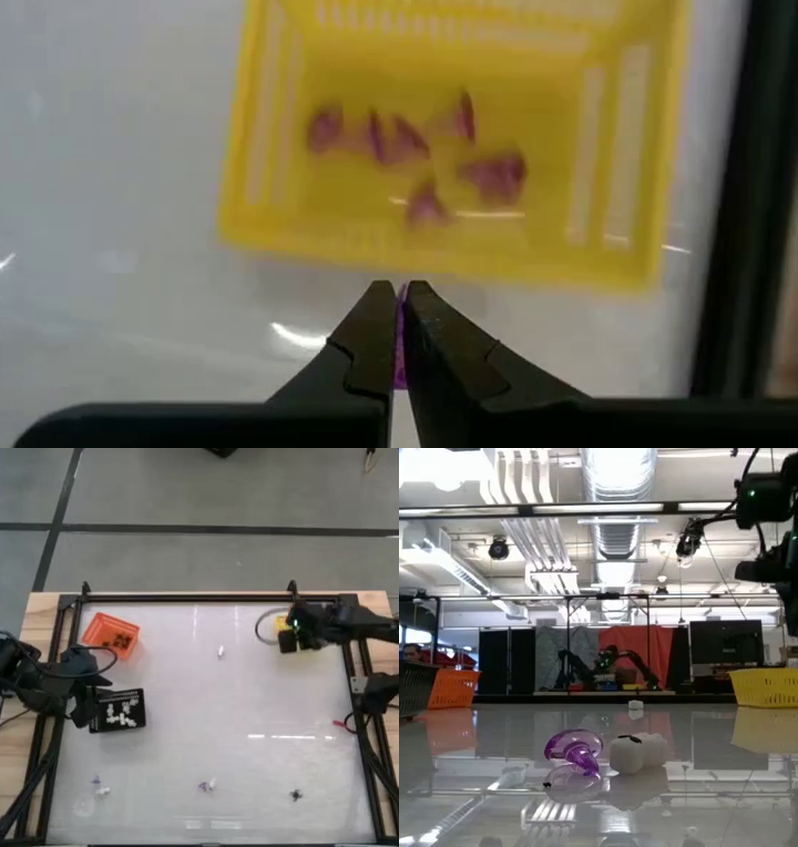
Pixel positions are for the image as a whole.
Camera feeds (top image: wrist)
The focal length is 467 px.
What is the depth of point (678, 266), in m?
0.215
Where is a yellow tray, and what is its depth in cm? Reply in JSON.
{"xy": [623, 162], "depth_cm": 17.8}
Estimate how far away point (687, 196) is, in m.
0.214
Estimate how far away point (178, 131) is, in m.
0.218
